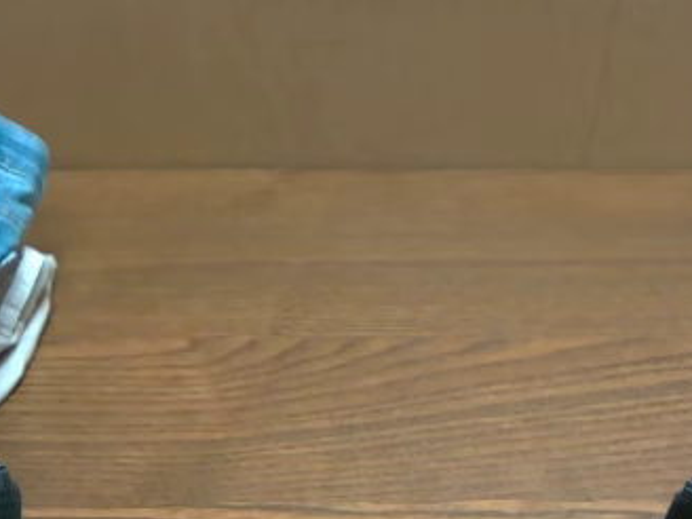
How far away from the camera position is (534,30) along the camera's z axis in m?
0.56

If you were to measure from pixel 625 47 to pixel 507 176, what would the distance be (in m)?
0.14

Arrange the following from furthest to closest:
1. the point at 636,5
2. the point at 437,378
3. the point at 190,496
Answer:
the point at 636,5 → the point at 437,378 → the point at 190,496

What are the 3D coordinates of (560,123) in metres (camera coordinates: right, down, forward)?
(0.188, -0.120, 0.602)

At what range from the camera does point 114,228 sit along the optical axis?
521 millimetres

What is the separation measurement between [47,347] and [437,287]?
0.24 meters

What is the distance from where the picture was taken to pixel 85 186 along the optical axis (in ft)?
1.94

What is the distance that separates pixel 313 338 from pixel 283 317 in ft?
0.09

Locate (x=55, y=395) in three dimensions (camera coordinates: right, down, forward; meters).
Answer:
(-0.153, 0.072, 0.360)

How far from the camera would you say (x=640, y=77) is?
0.58 meters

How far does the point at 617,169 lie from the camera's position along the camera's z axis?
62.2cm

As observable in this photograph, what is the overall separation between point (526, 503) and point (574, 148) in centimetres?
39.5

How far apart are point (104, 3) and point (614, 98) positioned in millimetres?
433

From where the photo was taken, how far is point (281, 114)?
0.60 metres

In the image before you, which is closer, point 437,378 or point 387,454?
point 387,454

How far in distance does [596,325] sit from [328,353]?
6.48 inches

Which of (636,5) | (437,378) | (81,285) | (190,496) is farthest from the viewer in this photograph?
(636,5)

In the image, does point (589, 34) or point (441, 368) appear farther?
point (589, 34)

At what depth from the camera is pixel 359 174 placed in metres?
0.61

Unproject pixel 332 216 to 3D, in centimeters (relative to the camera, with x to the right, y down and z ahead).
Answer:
(-1.1, -3.4, 53.9)

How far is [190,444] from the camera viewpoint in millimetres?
330

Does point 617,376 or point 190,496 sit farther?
point 617,376

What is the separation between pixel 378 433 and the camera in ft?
1.11
